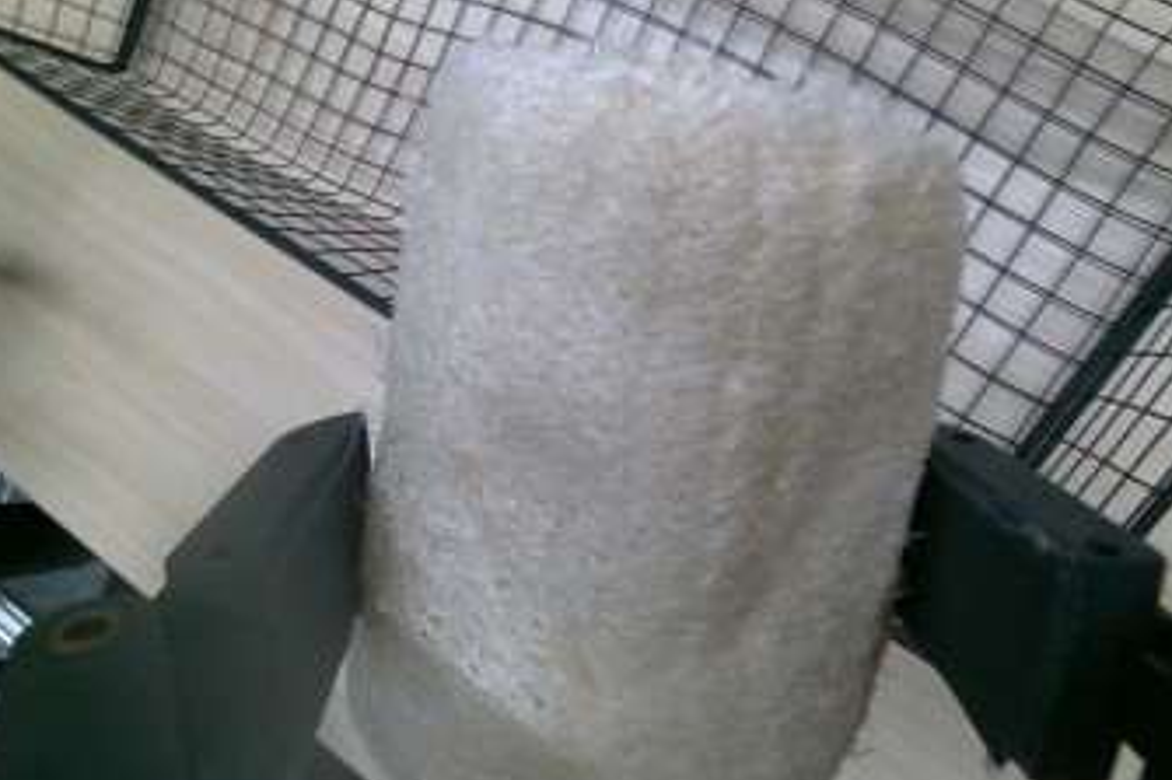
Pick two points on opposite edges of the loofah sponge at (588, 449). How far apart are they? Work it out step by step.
True size ≈ 5.4 cm
Opposite edges: (383, 423), (910, 490)
Size in pixels = √((910 − 383)² + (490 − 423)²) = 531 px
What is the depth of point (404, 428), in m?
0.077
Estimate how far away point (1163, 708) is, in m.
0.064
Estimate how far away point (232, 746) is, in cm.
6.8
